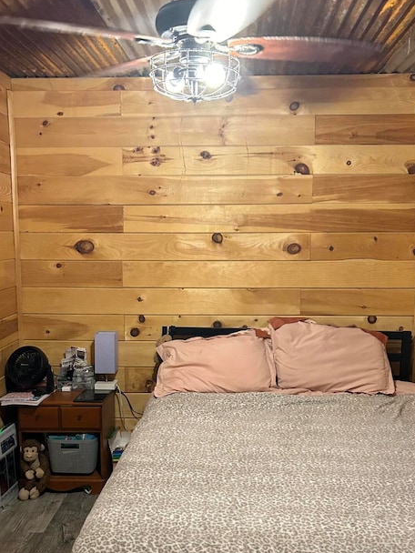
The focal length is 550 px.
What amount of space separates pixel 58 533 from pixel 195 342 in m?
1.24

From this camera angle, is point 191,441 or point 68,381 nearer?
point 191,441

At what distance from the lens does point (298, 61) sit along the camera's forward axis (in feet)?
9.93

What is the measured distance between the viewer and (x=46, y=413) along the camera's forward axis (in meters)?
3.04

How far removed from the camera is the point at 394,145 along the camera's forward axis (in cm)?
332

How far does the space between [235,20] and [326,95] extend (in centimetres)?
161

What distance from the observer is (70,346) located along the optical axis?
3446mm

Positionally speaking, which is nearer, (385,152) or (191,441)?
(191,441)

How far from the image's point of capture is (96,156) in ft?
11.2

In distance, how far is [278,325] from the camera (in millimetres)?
3268

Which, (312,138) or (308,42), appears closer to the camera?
(308,42)

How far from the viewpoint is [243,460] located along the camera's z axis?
2.10 metres

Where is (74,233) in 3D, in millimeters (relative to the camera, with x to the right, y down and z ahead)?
(-825, -264, 3428)

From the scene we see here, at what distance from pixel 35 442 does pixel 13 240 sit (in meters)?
1.23

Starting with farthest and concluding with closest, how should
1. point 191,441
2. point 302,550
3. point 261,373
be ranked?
1. point 261,373
2. point 191,441
3. point 302,550

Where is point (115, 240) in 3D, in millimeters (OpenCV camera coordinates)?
(-571, -218, 3421)

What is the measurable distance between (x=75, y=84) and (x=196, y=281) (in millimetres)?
1383

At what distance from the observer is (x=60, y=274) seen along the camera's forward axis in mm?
3441

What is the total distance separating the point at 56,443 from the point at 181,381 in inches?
31.9

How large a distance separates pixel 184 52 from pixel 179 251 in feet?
5.00

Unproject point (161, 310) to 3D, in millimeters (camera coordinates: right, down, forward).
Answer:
(-287, 215, 3425)

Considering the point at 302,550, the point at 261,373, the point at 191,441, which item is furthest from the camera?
the point at 261,373

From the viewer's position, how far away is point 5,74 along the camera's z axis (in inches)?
130
